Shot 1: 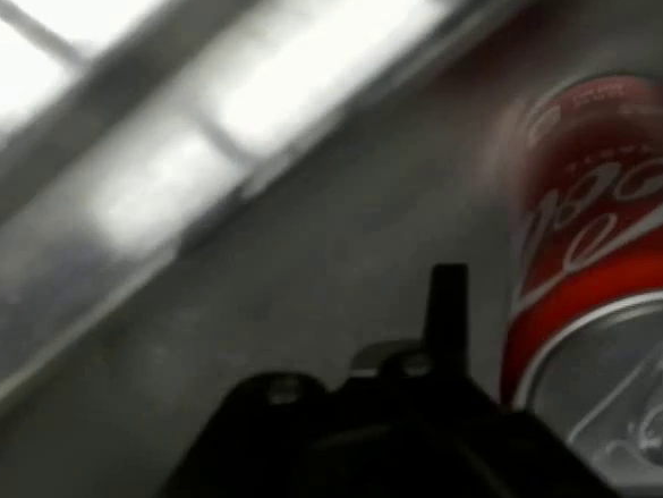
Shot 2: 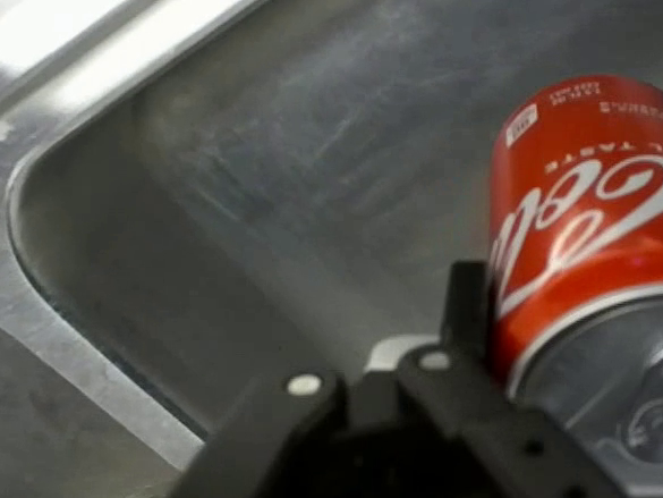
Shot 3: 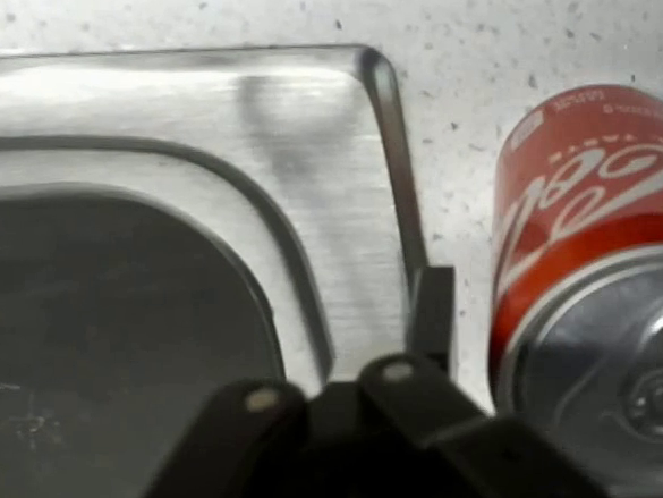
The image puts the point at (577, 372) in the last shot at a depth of 5.2 in.
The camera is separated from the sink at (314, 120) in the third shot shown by 8.8 in.
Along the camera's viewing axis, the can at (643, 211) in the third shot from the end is 5.5 in out.
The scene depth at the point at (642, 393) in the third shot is 5.2 in.
